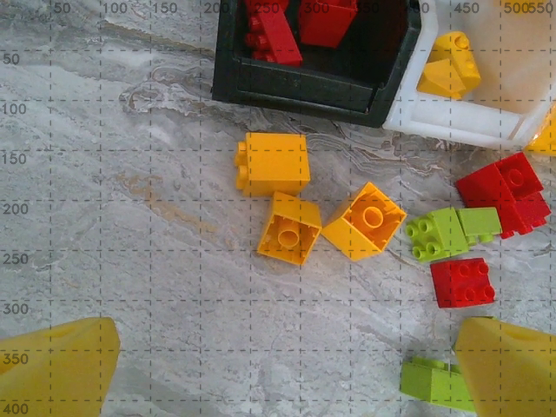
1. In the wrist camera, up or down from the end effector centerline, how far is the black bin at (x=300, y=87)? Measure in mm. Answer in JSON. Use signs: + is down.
{"down_mm": -47}
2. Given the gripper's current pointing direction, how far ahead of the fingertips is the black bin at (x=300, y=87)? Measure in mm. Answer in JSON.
{"value_mm": 165}
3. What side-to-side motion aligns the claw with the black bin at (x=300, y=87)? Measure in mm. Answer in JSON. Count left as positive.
{"left_mm": -9}
